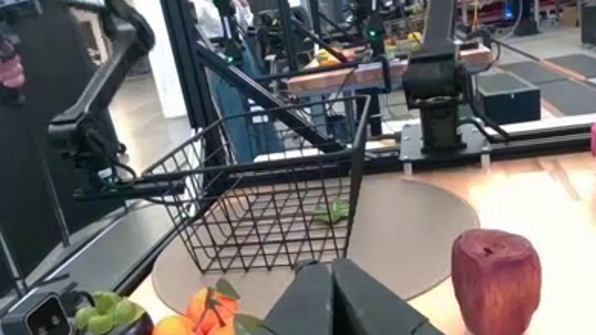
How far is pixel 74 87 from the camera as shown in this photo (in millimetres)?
3224

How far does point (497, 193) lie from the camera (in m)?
0.61

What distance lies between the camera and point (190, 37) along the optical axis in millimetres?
752

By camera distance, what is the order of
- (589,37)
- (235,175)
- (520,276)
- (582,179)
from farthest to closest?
(589,37) → (235,175) → (582,179) → (520,276)

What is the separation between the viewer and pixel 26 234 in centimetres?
264.5

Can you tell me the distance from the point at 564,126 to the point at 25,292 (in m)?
2.63

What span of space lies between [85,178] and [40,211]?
2201 mm

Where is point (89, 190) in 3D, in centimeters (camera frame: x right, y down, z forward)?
(-37.5, 4.2, 88.1)

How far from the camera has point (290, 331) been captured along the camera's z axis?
2.79 inches

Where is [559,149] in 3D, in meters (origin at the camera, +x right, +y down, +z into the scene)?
(0.363, -0.024, 0.701)

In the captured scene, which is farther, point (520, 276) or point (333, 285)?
point (520, 276)

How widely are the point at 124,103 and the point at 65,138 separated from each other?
4.75m

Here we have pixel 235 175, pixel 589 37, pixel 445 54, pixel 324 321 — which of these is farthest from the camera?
pixel 589 37

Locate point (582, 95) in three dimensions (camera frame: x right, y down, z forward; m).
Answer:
(2.081, -0.520, 3.721)

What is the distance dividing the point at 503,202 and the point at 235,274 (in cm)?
32.0

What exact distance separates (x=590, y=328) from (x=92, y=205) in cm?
329.9

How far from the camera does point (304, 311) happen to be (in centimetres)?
7.9

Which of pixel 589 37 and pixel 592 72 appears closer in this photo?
pixel 592 72

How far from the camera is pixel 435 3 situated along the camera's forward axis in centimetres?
78.5

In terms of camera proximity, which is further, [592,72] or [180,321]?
[592,72]

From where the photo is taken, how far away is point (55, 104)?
3016mm

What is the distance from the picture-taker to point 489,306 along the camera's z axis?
0.33m

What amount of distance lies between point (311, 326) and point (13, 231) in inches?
114.72
